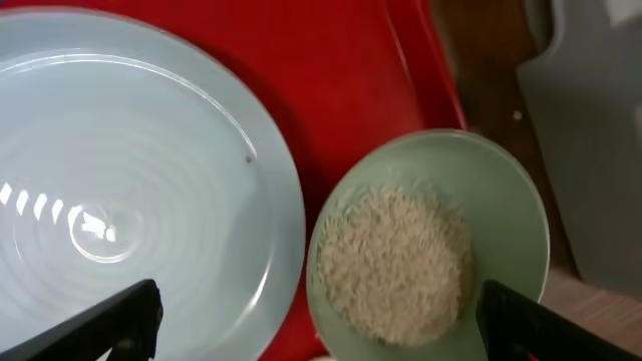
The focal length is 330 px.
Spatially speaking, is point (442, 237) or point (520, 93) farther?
point (520, 93)

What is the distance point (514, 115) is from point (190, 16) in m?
0.191

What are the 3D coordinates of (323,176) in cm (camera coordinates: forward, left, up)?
(17.6, -0.1, 0.3)

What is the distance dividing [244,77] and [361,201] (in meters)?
0.088

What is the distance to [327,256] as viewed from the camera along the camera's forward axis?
0.168m

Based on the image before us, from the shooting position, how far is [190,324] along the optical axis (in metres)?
0.162

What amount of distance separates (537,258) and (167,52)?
0.199 metres

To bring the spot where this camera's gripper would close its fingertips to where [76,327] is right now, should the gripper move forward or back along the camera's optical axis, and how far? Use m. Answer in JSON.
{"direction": "back", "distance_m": 0.030}

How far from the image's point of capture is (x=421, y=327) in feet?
0.554

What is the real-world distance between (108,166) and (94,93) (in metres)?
0.034

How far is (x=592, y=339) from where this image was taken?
0.061m

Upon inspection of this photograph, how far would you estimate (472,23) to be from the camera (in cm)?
18.8

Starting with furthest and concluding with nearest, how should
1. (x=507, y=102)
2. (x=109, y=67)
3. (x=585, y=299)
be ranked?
(x=585, y=299) → (x=507, y=102) → (x=109, y=67)

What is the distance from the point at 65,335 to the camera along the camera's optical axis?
0.062 metres

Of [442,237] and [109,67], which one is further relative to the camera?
[442,237]

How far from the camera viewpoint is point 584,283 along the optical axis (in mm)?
221

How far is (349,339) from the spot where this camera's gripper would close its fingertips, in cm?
7.6

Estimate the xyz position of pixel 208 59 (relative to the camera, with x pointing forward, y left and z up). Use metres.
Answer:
(0.150, 0.052, 0.056)

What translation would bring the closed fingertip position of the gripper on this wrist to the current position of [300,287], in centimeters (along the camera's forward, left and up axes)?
(8.2, 1.0, -2.4)

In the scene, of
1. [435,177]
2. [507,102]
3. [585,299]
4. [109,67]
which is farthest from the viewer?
[585,299]

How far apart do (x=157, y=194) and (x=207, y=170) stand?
0.084 feet

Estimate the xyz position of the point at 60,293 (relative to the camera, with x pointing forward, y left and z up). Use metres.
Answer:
(0.150, 0.121, -0.052)

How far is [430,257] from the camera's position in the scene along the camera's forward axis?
0.174 metres

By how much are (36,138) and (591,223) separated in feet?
0.981

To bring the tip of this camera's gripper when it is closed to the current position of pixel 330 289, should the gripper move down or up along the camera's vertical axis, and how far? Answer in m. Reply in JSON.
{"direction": "down", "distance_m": 0.021}

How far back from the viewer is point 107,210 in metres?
0.153

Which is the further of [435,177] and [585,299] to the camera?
[585,299]
